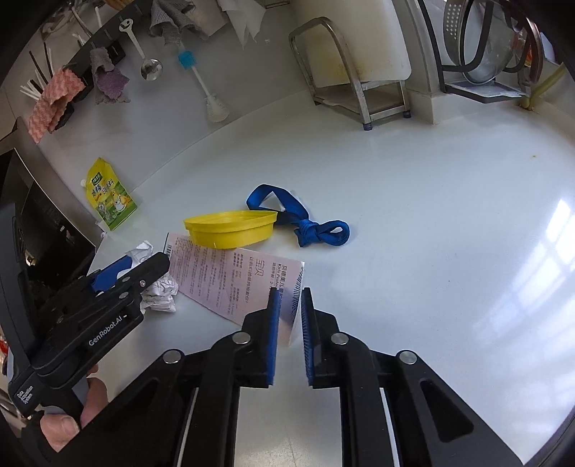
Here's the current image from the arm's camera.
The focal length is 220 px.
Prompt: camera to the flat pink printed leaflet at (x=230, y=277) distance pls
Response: The depth is 150 mm.

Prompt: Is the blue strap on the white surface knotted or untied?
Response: Knotted

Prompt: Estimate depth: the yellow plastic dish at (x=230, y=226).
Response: Roughly 134 mm.

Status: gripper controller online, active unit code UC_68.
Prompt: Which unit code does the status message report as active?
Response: UC_68

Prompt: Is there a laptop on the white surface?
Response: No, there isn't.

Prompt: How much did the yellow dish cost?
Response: The photo can't show that.

